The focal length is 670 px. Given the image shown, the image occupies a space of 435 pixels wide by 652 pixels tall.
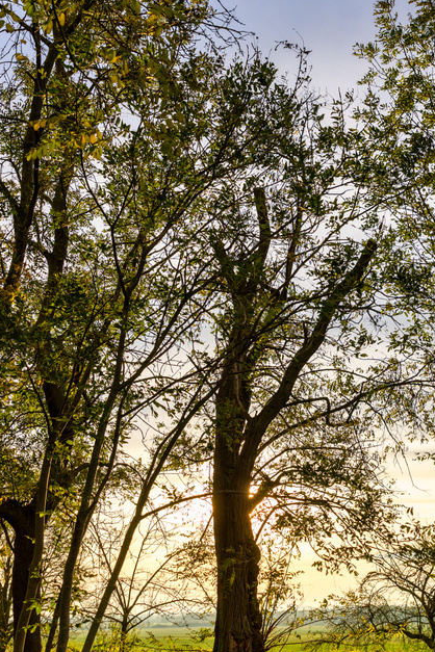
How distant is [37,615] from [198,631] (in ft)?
12.1

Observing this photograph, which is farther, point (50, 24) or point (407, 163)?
point (407, 163)

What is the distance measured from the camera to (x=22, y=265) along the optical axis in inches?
328

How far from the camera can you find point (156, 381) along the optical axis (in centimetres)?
656

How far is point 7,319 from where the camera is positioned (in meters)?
6.82

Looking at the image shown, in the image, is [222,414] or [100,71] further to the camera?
[222,414]

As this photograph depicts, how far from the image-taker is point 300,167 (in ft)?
20.3

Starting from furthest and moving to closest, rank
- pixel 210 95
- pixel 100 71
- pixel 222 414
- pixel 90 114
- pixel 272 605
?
1. pixel 272 605
2. pixel 222 414
3. pixel 210 95
4. pixel 90 114
5. pixel 100 71

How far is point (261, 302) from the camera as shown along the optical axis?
22.4 ft

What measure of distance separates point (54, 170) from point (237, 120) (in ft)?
5.79

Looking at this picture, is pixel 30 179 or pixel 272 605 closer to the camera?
pixel 30 179

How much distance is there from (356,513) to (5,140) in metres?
6.82

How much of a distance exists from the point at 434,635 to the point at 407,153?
9.45 m

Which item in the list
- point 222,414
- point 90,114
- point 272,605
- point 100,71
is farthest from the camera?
point 272,605

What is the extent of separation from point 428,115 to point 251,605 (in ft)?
28.0

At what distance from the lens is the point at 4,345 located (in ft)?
21.7

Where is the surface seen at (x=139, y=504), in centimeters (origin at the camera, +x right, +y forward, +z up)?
(-67, 612, -156)

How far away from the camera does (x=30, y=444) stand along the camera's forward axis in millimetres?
9543

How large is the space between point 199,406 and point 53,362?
1521 mm

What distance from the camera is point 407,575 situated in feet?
40.1

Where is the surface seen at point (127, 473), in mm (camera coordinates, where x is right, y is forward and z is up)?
(-1207, 9400, -1978)

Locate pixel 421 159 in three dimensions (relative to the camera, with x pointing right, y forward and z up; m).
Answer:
(3.21, 10.21, 2.62)

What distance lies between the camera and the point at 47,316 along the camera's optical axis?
6.72 metres
